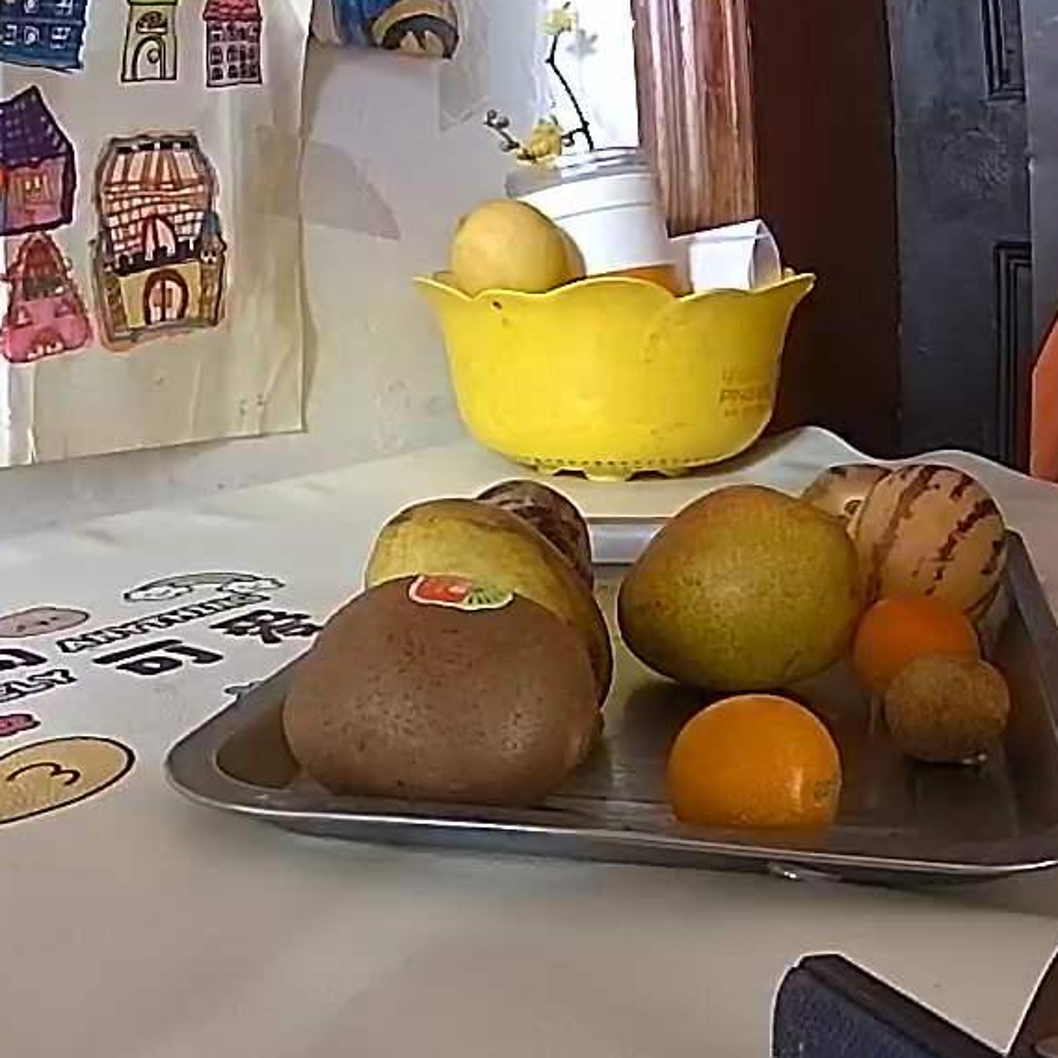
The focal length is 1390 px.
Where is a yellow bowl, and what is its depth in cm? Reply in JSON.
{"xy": [612, 370], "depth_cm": 64.6}
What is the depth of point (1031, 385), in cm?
87.0
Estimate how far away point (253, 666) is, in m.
0.421
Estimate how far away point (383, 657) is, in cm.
28.3
